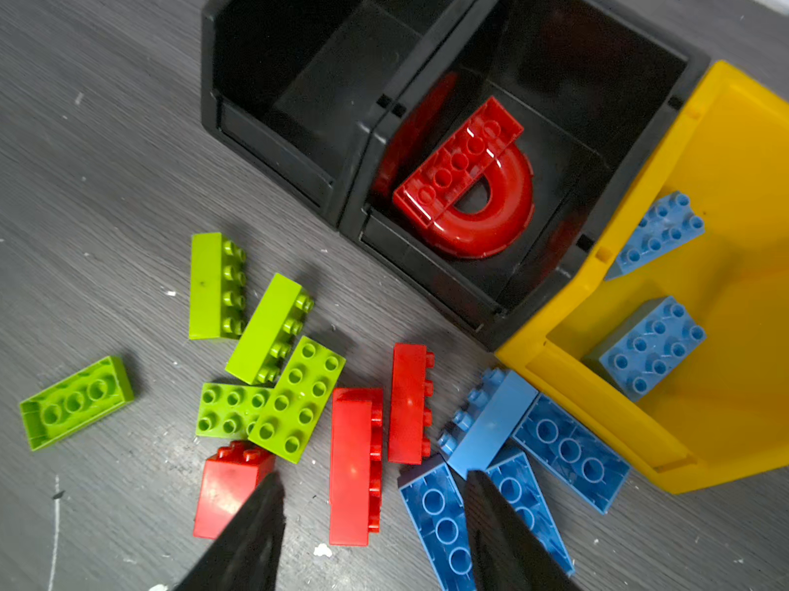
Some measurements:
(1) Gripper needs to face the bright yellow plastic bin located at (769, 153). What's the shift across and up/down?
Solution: right: 217 mm, then up: 72 mm
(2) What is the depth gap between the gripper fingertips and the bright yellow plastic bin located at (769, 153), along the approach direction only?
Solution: about 132 mm
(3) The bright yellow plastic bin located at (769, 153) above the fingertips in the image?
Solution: yes
